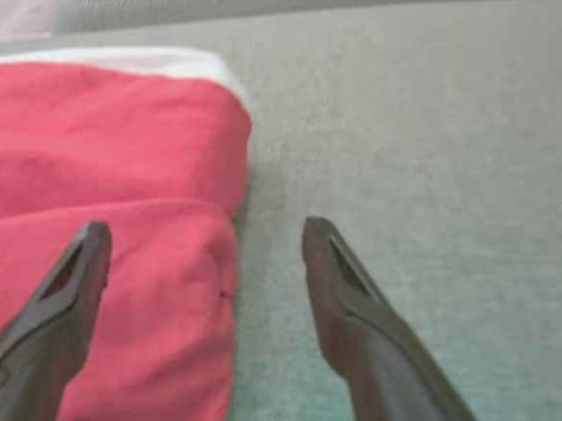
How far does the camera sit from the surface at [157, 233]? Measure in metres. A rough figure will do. 0.12 metres
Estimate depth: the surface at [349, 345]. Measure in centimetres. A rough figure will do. 8 centimetres
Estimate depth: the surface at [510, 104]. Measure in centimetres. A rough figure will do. 22 centimetres
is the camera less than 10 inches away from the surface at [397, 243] yes
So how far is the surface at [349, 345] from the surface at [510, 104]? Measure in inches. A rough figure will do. 7 inches
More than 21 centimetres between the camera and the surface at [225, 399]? no
